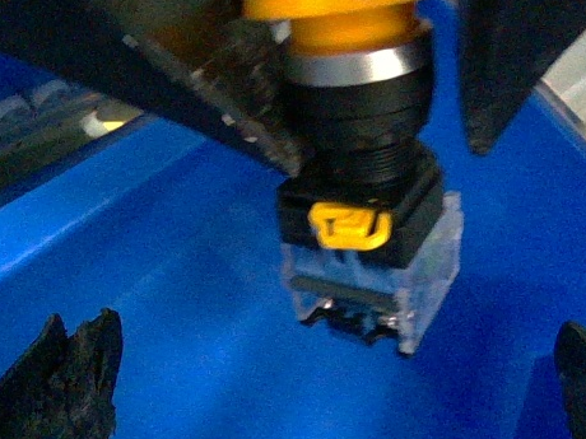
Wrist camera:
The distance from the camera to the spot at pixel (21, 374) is 8 cm.
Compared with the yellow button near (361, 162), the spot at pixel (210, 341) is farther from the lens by 23 cm.
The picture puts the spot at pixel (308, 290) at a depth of 12 cm.
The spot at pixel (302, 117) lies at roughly 9 cm from the camera.
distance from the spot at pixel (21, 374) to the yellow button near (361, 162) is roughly 7 cm
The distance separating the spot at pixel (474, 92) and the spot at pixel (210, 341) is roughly 28 cm.
